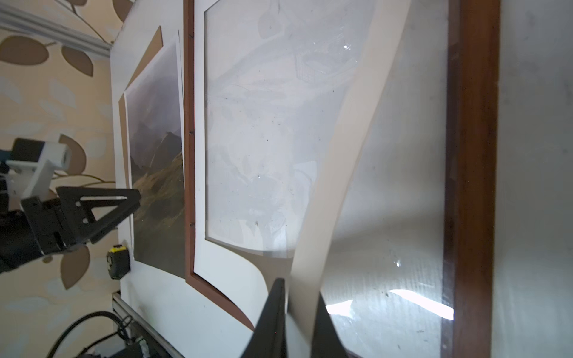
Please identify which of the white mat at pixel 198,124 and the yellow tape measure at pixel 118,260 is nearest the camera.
The white mat.
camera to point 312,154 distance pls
Approx. 7.2 inches.
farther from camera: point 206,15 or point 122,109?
Point 122,109.
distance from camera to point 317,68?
Approx. 7.0 inches.
